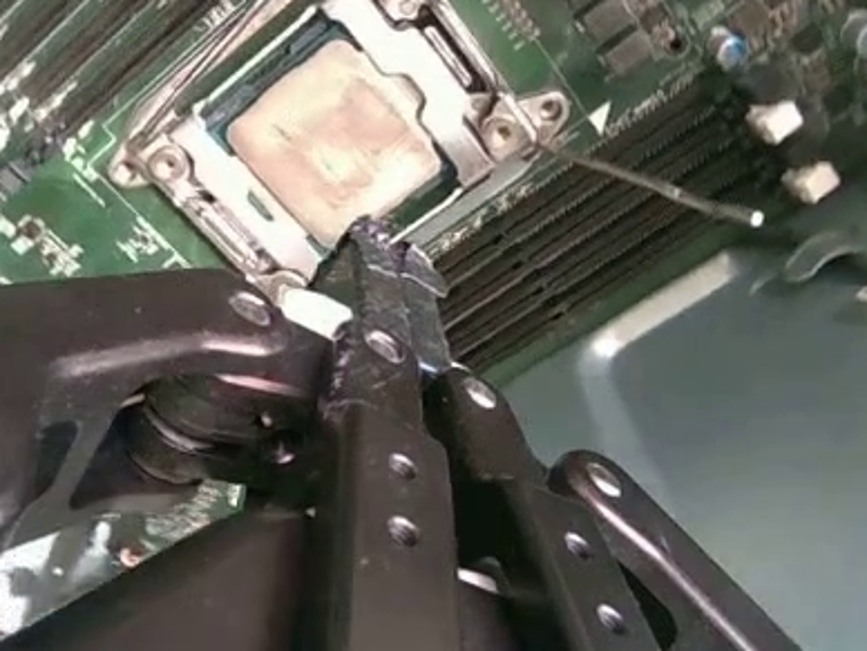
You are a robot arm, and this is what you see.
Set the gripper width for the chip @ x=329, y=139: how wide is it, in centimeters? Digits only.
4.2
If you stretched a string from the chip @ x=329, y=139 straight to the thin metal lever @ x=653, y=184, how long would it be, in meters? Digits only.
0.084
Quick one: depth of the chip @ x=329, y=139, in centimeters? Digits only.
21.8
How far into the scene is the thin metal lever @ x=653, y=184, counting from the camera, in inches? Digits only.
8.9
